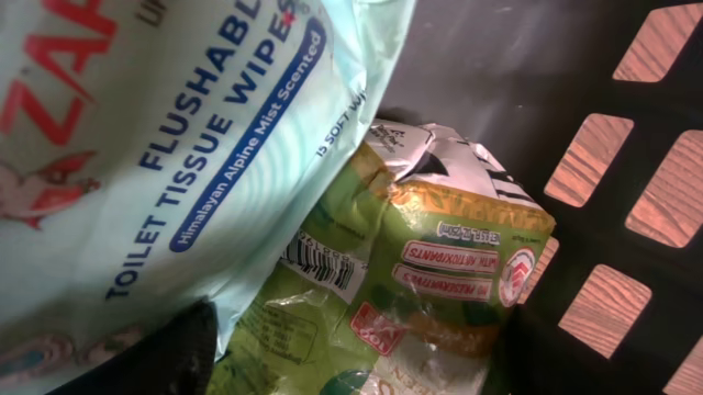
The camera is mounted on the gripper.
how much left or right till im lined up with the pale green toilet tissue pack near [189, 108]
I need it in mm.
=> About 28 mm to the left, I think.
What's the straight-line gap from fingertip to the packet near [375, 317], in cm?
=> Looks like 2.1 cm.
